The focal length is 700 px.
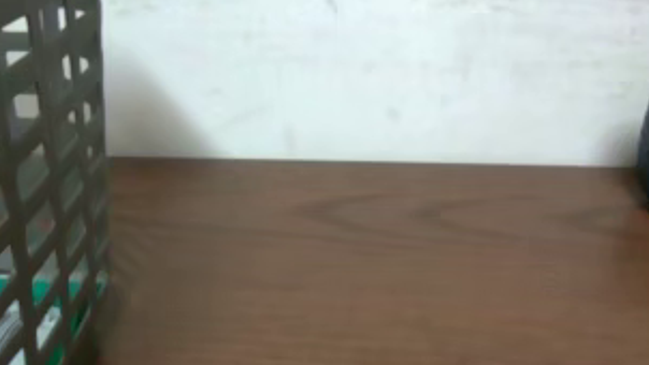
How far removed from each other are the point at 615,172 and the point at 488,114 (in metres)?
0.120

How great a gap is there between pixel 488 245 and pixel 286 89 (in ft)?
0.742

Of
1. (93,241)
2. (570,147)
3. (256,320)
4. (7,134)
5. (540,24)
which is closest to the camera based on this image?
(7,134)

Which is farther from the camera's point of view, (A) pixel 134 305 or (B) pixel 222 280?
(B) pixel 222 280

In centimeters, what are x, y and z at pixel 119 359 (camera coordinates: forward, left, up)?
(37.6, 11.4, -9.8)

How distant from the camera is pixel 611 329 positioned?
0.405m

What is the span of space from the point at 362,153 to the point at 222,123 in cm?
12.6

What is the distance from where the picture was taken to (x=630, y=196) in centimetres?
56.4

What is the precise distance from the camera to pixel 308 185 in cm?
58.1

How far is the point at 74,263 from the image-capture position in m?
0.324

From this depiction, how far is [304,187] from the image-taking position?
581 mm

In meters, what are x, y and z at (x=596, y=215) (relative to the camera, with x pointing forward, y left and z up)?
(0.533, -0.205, -0.026)

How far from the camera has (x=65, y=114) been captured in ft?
0.946

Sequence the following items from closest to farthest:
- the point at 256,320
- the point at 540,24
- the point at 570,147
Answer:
the point at 256,320 < the point at 540,24 < the point at 570,147

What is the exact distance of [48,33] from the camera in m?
0.264

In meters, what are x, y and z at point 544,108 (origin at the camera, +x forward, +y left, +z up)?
(0.606, -0.186, 0.061)

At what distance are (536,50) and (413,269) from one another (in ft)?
0.770

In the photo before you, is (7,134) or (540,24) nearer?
(7,134)

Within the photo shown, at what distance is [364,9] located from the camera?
0.582 m

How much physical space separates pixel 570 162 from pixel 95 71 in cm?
44.3

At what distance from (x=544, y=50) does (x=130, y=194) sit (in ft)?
1.172

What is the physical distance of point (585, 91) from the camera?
1.965ft

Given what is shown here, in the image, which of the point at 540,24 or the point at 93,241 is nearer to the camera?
the point at 93,241
